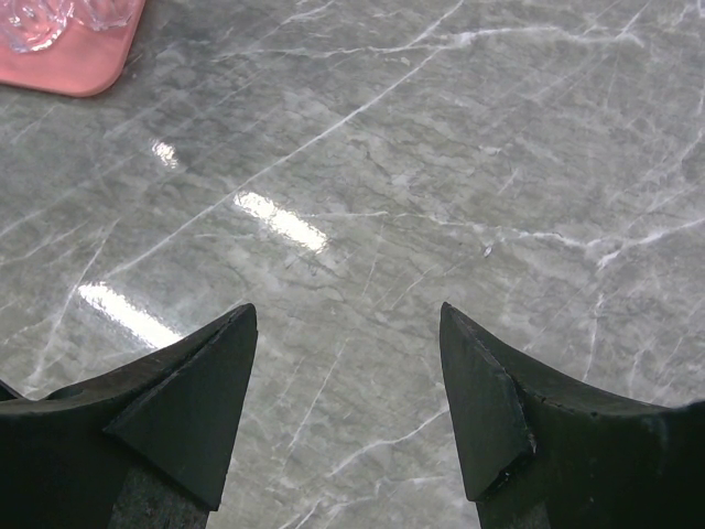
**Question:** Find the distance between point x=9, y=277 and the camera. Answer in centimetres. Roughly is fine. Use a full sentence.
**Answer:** The distance from the camera to point x=9, y=277 is 34 cm.

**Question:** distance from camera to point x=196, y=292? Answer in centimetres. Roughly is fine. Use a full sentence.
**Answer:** In camera coordinates, point x=196, y=292 has a depth of 33 cm.

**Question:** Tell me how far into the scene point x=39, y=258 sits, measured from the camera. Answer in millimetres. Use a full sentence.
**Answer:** From the lens, point x=39, y=258 is about 339 mm away.

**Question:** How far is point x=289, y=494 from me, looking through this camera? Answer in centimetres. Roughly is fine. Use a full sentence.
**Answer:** Point x=289, y=494 is at a depth of 30 cm.

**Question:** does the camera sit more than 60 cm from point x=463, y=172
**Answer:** no

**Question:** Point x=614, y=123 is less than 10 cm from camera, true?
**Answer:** no

